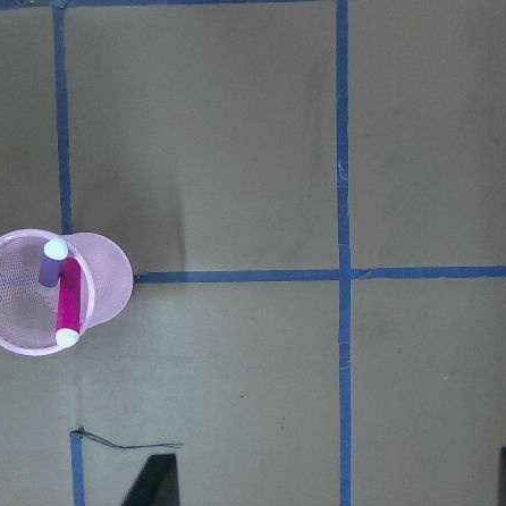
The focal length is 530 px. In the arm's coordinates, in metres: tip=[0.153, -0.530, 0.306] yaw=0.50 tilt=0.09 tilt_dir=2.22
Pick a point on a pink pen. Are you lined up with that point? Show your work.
Pink pen: at (68, 309)
Going straight down, the gripper lands at: (315, 329)
Error right in the picture: about -0.177 m
Error up in the picture: about 0.031 m
Picture right, in the arm's axes = (cos(yaw), sin(yaw)) = (cos(0.50), sin(0.50)) = (0.878, 0.479)
Picture up, in the arm's axes = (-sin(yaw), cos(yaw)) = (-0.479, 0.878)
Move = error right * picture right + error up * picture up = -0.177 * (0.878, 0.479) + 0.031 * (-0.479, 0.878) = (-0.170, -0.058) m
Target = tip + move = (0.153, -0.530) + (-0.170, -0.058) = (-0.017, -0.588) m
Length of the move = sqrt((-0.170)^2 + (-0.058)^2) = 0.180 m
Lined up (within 0.02 m)? 0.180 >= 0.02, so no
